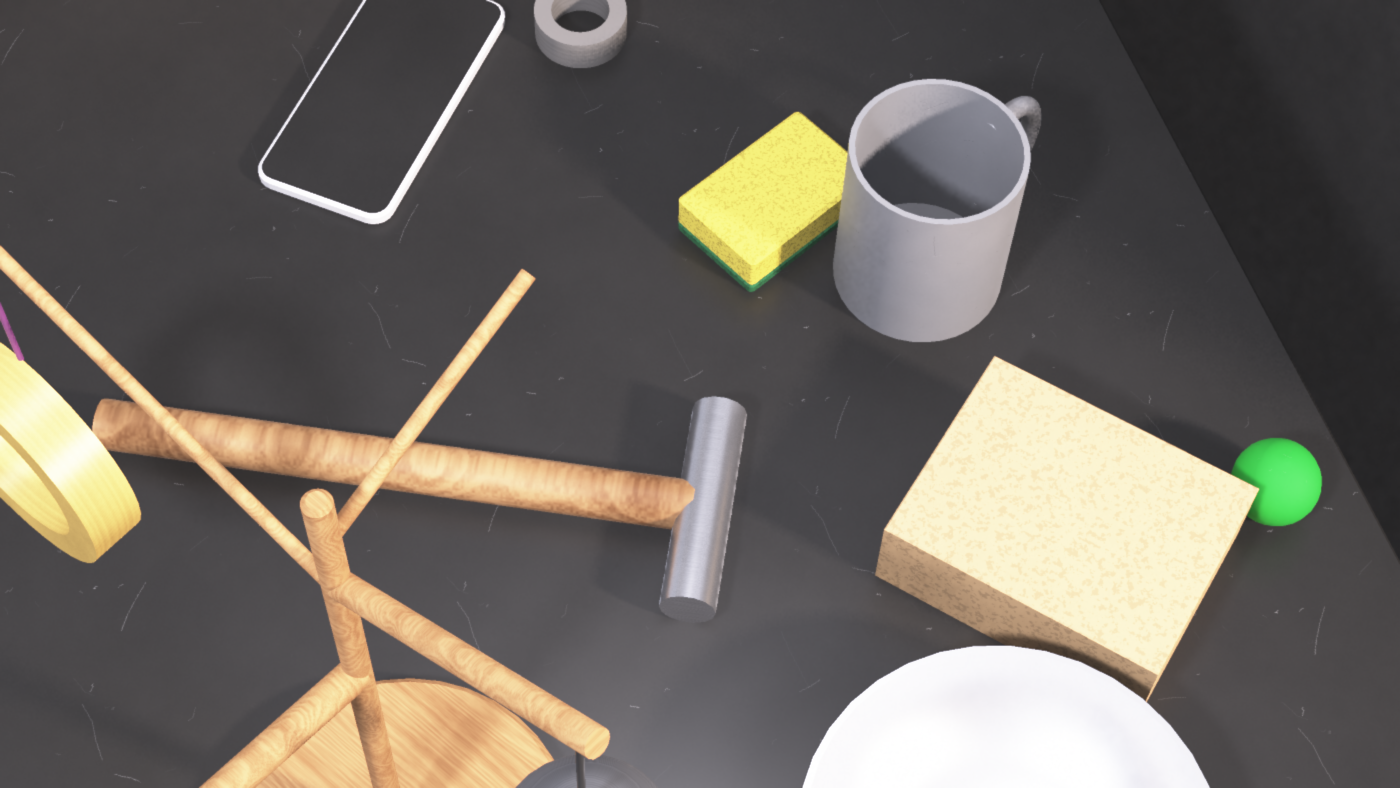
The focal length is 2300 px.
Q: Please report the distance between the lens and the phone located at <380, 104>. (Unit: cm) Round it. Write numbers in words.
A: One hundred twenty-four centimetres
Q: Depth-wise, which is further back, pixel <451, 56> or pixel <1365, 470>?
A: Pixel <1365, 470>
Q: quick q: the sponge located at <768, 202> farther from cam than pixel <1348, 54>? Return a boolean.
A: False
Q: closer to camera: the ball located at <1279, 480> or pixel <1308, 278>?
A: The ball located at <1279, 480>
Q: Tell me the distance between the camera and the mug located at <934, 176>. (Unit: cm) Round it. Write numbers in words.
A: One hundred twenty centimetres
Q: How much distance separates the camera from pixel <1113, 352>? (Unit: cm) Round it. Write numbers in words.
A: One hundred eighteen centimetres
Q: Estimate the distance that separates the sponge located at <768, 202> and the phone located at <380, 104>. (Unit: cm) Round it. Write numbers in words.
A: Twenty-two centimetres
